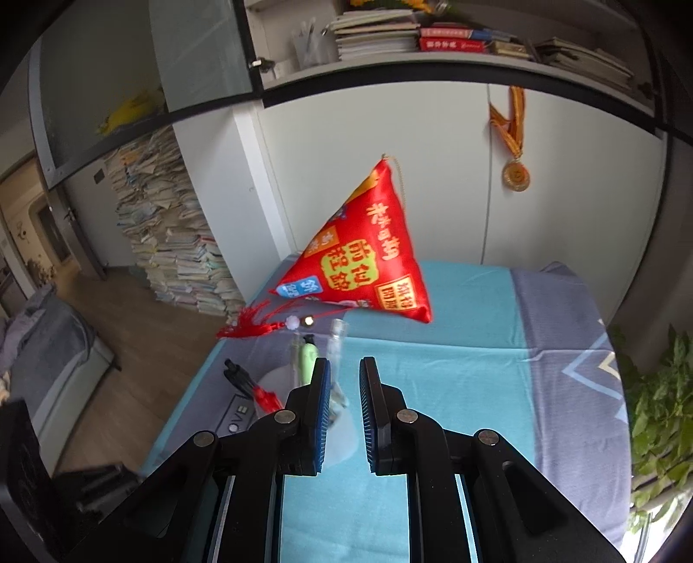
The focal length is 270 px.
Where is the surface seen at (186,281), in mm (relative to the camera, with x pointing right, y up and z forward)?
(-784, 73, 1163)

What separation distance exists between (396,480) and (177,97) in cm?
64.3

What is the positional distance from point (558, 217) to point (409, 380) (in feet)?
1.76

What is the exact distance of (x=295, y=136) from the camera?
21.15 inches

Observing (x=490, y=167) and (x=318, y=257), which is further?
(x=490, y=167)

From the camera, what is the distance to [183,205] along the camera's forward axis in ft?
2.66

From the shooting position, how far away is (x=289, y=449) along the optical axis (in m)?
0.07

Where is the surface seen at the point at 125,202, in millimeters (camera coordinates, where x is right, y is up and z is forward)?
(-1076, 463, 927)

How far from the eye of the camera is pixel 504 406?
229mm

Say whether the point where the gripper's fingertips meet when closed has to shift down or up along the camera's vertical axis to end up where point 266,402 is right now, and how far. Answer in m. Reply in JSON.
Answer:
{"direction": "down", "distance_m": 0.028}

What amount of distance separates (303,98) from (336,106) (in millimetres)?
80

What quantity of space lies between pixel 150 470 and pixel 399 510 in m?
0.29

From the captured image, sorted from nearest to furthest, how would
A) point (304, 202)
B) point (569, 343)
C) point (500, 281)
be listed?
point (569, 343), point (500, 281), point (304, 202)

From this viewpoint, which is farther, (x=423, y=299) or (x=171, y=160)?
(x=171, y=160)

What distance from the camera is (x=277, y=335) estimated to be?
14.46 inches

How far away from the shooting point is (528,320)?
302 mm

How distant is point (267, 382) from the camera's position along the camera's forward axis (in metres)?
0.20

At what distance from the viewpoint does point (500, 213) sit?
1.672 ft

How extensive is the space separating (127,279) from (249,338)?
244.5 cm

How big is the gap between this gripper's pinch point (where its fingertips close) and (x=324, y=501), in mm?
170

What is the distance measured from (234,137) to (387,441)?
2.156ft

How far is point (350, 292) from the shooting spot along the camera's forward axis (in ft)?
1.06

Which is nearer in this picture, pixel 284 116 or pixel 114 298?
pixel 284 116

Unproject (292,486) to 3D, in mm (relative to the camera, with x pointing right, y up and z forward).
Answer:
(-51, -186, 210)

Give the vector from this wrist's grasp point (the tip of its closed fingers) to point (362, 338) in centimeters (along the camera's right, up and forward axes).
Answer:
(2.2, -1.8, 20.6)

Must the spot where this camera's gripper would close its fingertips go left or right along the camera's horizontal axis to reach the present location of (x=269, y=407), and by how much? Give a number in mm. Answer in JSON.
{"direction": "left", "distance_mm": 47}

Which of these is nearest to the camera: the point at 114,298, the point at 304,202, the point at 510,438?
the point at 510,438
